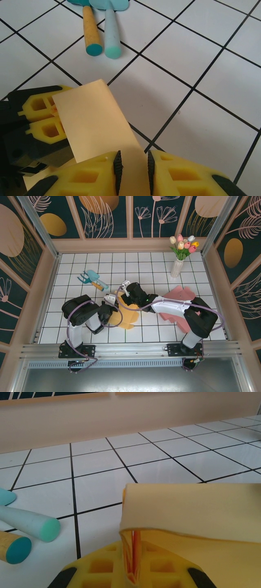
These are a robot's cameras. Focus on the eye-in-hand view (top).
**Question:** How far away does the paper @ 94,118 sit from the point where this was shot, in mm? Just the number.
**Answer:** 110

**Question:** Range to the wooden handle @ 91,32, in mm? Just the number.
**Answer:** 250

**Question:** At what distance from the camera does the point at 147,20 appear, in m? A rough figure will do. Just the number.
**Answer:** 0.29

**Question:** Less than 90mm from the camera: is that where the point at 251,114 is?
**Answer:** no

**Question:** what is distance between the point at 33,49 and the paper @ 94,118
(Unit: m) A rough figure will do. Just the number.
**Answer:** 0.23

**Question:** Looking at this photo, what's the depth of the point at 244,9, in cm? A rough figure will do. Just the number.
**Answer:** 30

